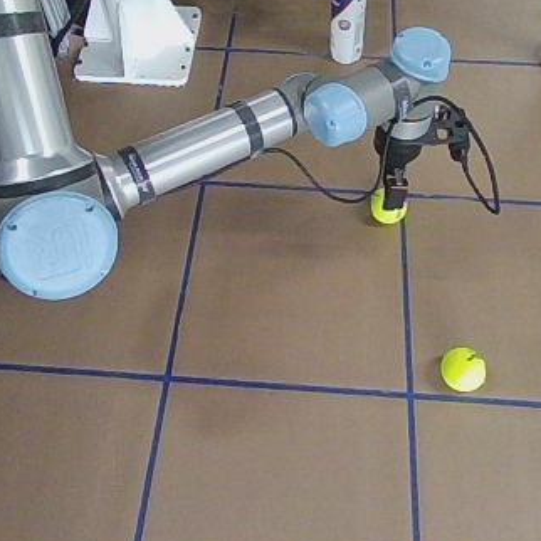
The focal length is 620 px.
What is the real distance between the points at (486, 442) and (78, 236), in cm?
70.8
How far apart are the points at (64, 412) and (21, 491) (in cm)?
12.3
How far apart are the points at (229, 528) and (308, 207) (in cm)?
57.8
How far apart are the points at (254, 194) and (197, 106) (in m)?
0.277
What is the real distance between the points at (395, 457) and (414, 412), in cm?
7.8
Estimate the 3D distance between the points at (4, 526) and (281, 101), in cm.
73.0
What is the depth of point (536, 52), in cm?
147.1
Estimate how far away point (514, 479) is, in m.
0.933
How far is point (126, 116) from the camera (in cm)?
135.6
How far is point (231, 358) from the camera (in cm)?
104.0
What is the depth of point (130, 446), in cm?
96.1
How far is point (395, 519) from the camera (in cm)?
90.2
